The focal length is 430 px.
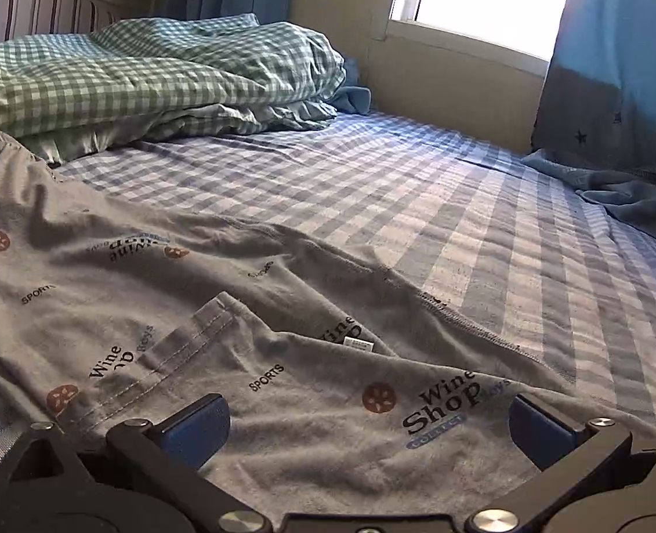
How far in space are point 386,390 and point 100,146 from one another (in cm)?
50.3

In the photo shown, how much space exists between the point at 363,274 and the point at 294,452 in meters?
0.139

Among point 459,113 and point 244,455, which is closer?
point 244,455

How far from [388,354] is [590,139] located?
1.157 m

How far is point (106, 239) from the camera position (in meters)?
0.275

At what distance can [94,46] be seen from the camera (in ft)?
2.640

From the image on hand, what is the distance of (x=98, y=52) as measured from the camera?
2.505 feet

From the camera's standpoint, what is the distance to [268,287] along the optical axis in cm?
25.5

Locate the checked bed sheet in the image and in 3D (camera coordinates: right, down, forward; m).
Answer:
[508, 239], at (0.201, -0.032, 0.457)

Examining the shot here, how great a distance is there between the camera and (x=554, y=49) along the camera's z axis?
92.2 cm

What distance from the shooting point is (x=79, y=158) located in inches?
18.89

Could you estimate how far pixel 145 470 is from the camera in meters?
0.067

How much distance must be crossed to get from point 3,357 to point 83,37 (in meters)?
0.968

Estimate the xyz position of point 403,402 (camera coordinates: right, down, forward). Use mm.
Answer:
(35, 64, 195)

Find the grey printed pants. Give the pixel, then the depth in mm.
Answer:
[224, 310], 219 mm

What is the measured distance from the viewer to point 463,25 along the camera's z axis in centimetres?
112.9

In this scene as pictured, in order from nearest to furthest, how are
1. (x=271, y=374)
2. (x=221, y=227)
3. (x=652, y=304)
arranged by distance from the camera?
(x=271, y=374), (x=221, y=227), (x=652, y=304)

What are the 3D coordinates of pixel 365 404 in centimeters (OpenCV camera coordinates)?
(1.7, 6.4, 19.4)

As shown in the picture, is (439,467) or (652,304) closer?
(439,467)
